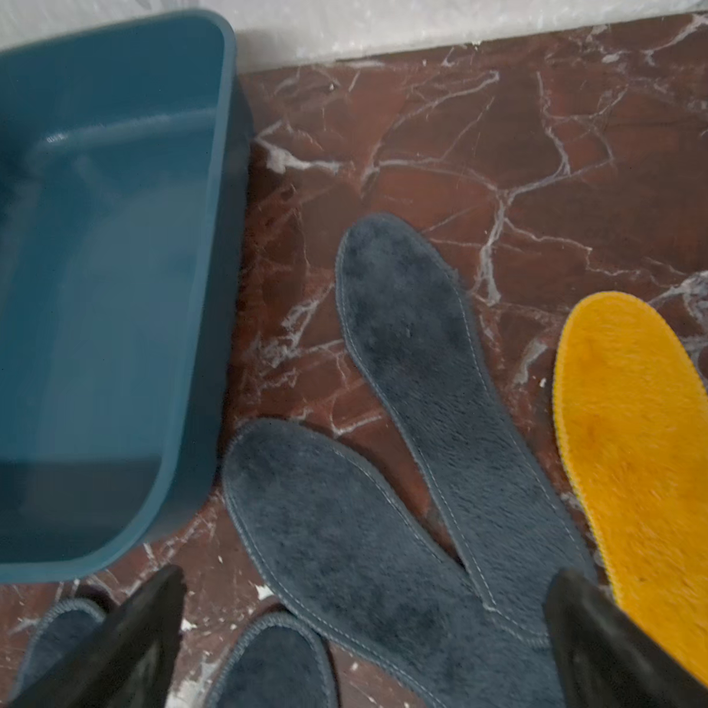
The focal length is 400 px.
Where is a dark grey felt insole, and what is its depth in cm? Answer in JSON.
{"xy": [354, 569], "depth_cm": 21.5}
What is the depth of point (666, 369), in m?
0.220
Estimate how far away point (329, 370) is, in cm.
26.0
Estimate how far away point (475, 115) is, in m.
0.309
